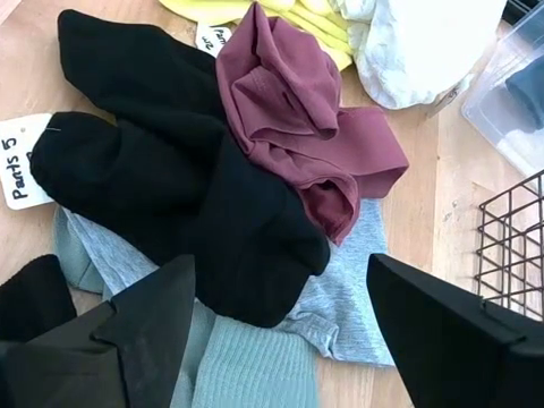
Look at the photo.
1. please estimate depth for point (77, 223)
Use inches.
Approx. 7.6 inches
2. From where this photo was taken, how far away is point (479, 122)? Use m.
Approx. 0.427 metres
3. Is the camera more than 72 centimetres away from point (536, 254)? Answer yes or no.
No
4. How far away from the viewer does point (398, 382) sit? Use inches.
Approx. 10.7 inches
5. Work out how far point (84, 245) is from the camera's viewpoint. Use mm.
Approx. 199 millimetres
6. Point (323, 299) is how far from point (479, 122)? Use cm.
Approx. 30.6 centimetres
